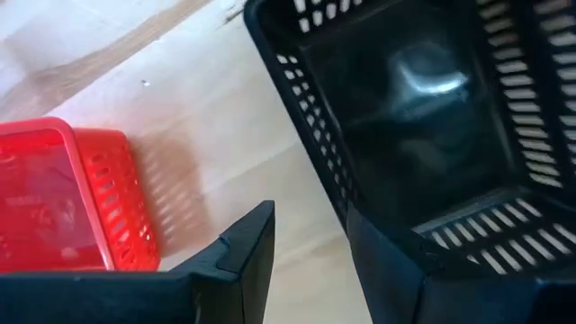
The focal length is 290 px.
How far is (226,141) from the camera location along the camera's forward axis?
6.76 inches

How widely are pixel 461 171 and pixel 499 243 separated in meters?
0.041

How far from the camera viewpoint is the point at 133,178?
173 mm

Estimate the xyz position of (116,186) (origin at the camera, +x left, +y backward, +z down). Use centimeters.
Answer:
(8.9, -14.8, 1.1)

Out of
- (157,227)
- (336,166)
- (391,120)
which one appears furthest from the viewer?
(157,227)

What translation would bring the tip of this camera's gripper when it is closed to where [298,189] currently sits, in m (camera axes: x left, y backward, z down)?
(0.005, -0.067, -0.004)

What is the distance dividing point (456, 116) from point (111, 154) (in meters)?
0.184

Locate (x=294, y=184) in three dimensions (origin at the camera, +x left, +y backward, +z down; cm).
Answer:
(-0.3, -17.6, 1.2)

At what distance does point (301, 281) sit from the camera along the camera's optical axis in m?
0.192

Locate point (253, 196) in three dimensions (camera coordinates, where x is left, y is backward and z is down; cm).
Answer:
(2.3, -17.9, 2.0)

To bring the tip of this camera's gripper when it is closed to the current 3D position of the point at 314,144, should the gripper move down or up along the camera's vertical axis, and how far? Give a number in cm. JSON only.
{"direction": "up", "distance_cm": 2.7}

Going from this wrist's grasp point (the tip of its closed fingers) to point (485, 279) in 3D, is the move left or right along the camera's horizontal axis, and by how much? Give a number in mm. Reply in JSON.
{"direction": "right", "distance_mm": 20}

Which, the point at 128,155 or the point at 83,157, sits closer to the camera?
the point at 83,157

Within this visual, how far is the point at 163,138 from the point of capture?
0.570 feet

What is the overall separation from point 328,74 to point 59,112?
16.2cm

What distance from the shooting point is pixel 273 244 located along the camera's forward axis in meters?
0.096

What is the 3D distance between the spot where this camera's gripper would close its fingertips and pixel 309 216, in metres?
0.072

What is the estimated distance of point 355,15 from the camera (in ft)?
0.478

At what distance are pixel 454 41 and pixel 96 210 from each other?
18.9cm

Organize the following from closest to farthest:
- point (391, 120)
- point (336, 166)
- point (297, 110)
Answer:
point (297, 110) < point (336, 166) < point (391, 120)

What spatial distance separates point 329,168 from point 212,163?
0.269 feet

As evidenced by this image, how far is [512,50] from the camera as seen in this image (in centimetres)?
13.1

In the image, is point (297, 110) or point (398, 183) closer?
point (297, 110)

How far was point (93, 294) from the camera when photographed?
3.4 cm

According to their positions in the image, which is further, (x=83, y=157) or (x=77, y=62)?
(x=77, y=62)

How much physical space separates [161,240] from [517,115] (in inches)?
8.57

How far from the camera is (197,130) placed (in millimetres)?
171
